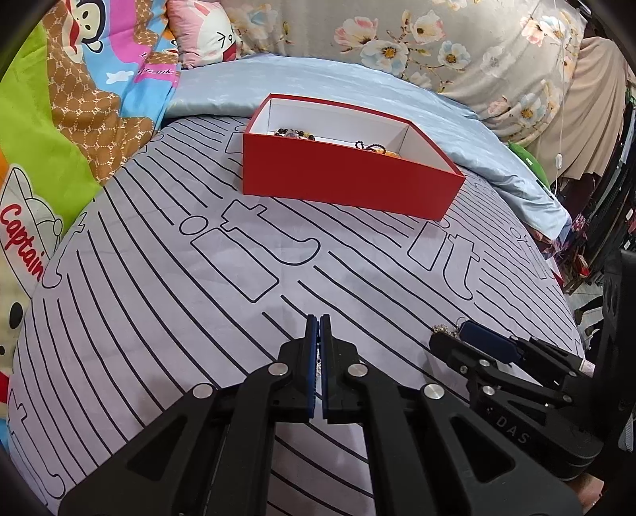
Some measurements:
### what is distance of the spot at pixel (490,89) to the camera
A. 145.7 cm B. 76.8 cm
B

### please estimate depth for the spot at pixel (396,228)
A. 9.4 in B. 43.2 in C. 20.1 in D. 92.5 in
A

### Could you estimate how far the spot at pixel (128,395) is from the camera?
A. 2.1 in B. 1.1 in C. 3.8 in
C

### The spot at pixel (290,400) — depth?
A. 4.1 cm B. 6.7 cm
B

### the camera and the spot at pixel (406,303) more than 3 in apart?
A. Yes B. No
A

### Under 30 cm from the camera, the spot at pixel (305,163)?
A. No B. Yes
B

